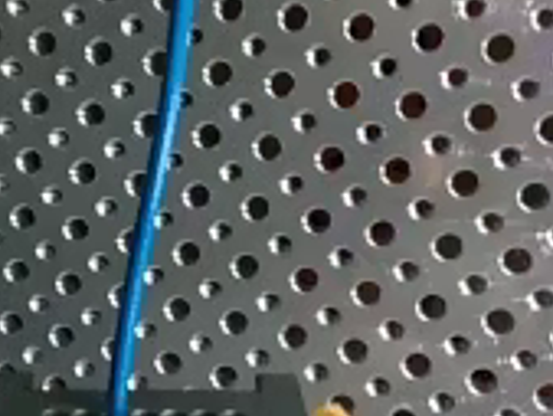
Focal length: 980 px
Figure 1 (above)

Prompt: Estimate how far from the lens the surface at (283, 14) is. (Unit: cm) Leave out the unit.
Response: 31.2

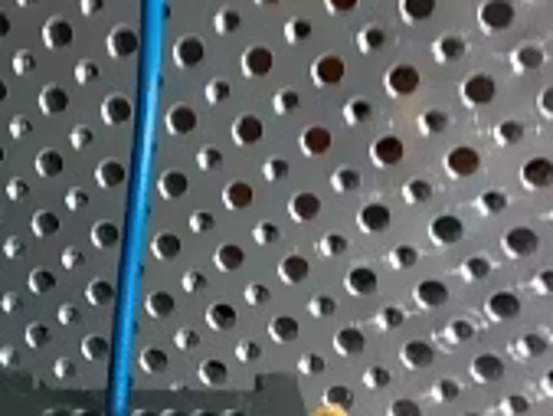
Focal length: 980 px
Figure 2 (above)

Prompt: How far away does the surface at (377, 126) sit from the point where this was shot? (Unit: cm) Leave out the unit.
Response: 28.8

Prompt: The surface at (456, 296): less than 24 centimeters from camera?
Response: no

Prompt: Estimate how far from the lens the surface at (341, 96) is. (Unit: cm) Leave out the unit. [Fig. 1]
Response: 31.5

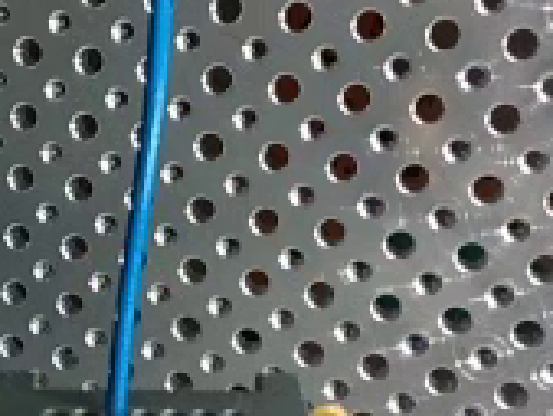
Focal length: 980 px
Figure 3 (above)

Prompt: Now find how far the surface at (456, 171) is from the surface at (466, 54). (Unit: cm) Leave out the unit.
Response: 3.3

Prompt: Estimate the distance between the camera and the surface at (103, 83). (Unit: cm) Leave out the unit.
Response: 30.1

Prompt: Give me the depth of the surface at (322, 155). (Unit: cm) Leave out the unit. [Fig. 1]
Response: 31.9

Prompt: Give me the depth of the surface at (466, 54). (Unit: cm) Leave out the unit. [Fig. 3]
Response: 28.4

